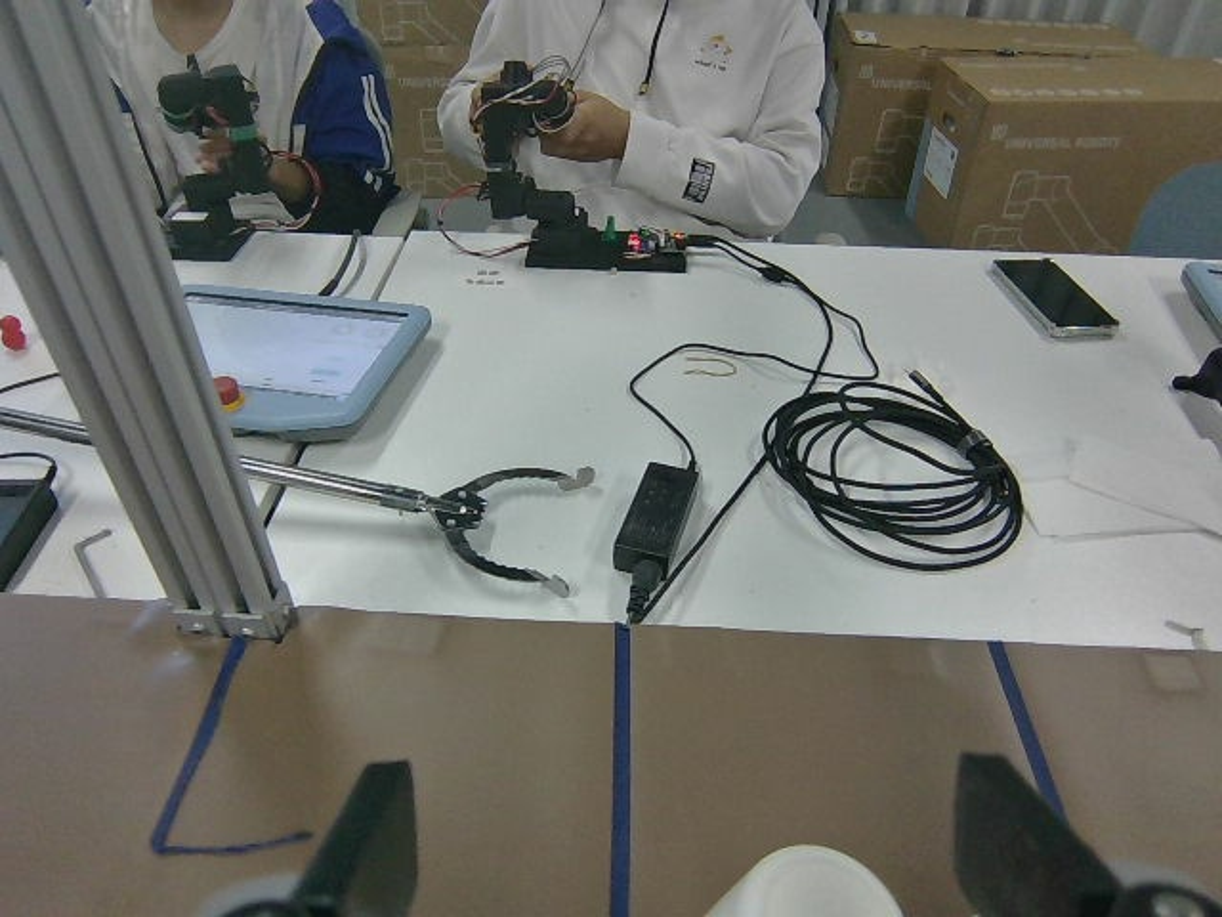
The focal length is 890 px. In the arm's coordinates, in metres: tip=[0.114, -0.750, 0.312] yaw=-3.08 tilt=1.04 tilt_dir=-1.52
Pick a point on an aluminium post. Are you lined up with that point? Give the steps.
Aluminium post: at (136, 381)
Where the gripper would land if lowered vertically: below the picture
Gap right in the picture ≈ -0.240 m
Gap up in the picture ≈ 0.272 m
Picture right, in the arm's axes = (cos(yaw), sin(yaw)) = (cos(-3.08), sin(-3.08)) = (-0.998, -0.062)
Picture up, in the arm's axes = (-sin(yaw), cos(yaw)) = (0.062, -0.998)
Move = gap right × picture right + gap up × picture up = -0.240 × (-0.998, -0.062) + 0.272 × (0.062, -0.998) = (0.256, -0.257) m
New position = tip + move = (0.114, -0.750) + (0.256, -0.257) = (0.370, -1.007) m
Length of the move = √(0.256² + (-0.257)²) = 0.363 m
Lined up (within 0.02 m)? 0.363 ≥ 0.02, so no
